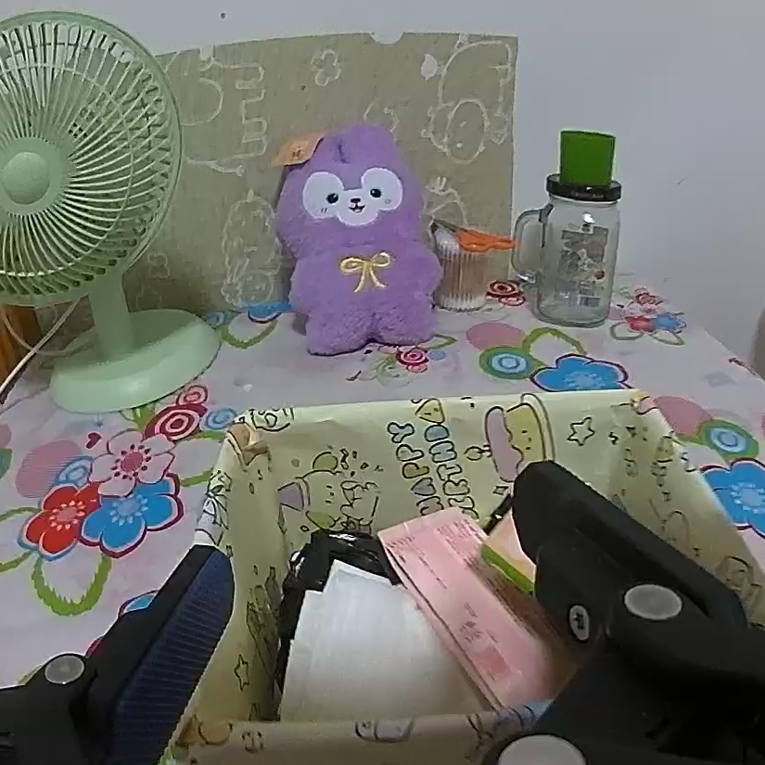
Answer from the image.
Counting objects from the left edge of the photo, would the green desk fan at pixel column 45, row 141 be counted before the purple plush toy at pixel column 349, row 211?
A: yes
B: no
A
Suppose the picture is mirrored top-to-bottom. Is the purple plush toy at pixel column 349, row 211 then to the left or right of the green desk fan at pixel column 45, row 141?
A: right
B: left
A
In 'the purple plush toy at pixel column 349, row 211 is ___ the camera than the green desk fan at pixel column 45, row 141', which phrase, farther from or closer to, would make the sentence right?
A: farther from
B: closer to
A
